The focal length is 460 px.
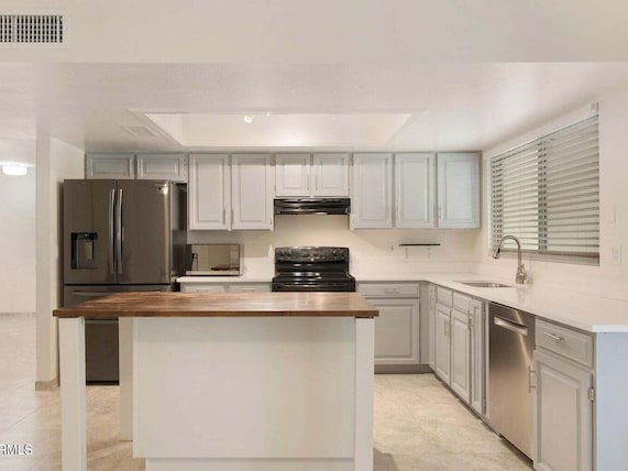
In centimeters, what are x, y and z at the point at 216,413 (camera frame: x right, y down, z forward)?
(-52, 95, 246)

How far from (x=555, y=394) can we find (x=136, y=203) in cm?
351

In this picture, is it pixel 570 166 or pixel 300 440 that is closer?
pixel 300 440

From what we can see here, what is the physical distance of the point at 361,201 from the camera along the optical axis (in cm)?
465

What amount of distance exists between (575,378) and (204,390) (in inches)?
71.7

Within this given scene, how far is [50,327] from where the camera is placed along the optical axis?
403cm

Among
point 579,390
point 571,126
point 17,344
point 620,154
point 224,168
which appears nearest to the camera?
point 579,390

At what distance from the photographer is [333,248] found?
4864mm

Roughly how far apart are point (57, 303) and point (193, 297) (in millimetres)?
2144

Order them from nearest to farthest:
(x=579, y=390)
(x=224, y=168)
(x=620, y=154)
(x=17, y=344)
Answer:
(x=579, y=390) < (x=620, y=154) < (x=224, y=168) < (x=17, y=344)

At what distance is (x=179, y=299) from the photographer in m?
2.59

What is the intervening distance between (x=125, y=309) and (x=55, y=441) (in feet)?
4.61

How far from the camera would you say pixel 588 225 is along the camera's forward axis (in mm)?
2991

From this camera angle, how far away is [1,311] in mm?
7425

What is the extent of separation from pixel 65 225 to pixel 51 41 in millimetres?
2252

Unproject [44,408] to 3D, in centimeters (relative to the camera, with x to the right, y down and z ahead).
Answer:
(-207, 133, 353)

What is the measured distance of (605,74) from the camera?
2466 mm

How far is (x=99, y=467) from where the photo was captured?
2646 mm

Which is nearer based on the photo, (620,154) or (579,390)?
(579,390)

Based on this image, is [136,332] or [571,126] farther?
[571,126]

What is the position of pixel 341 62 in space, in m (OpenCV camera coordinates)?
(0.14, -0.87, 2.33)

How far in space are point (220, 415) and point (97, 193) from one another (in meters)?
2.59

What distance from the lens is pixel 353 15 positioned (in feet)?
7.65
